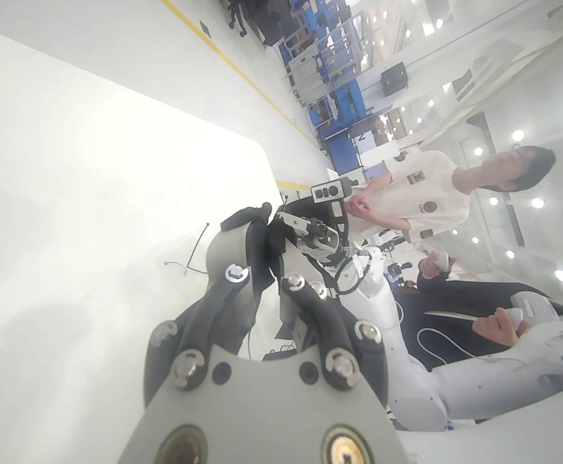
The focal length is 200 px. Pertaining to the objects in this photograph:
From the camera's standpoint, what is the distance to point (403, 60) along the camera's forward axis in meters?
4.32

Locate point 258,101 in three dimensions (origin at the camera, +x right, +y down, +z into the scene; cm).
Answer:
(-32.7, -178.5, 270.2)

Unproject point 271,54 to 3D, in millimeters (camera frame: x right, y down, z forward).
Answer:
(-212, -3456, 3868)

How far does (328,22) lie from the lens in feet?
13.65

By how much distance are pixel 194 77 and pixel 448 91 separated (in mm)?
5870

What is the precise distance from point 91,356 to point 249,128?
8.056 feet

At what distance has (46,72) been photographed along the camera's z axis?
0.25m

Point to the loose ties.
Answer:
(196, 247)

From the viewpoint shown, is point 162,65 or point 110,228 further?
point 162,65

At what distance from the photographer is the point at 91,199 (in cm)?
25.3

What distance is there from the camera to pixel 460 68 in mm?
4214

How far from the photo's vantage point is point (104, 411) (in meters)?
0.21

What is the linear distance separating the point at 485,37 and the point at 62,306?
261.27 inches

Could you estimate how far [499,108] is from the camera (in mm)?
4455

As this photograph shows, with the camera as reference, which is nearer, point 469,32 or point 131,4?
point 131,4

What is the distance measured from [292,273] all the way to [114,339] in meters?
0.27

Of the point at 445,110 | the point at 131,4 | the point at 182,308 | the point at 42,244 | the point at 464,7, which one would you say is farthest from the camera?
the point at 445,110

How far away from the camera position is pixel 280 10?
2.98 metres
